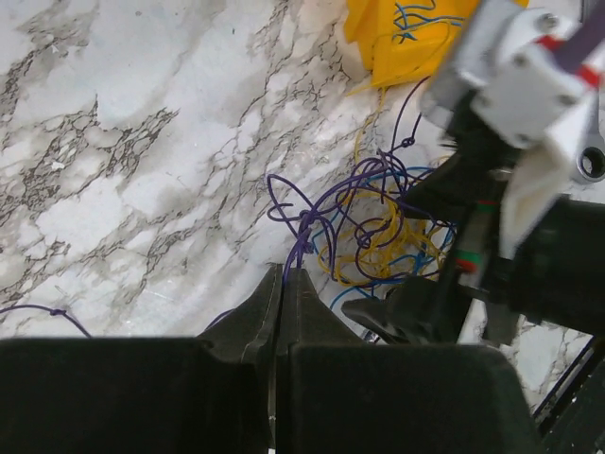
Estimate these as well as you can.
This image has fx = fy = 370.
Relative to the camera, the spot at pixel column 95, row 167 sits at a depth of 264 millimetres.
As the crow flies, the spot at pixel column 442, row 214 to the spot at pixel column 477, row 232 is 98 millimetres.
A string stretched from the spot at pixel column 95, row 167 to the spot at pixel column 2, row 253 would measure 84 millimetres.
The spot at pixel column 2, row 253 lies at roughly 248 millimetres from the camera.
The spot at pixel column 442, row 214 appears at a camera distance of 256 millimetres.
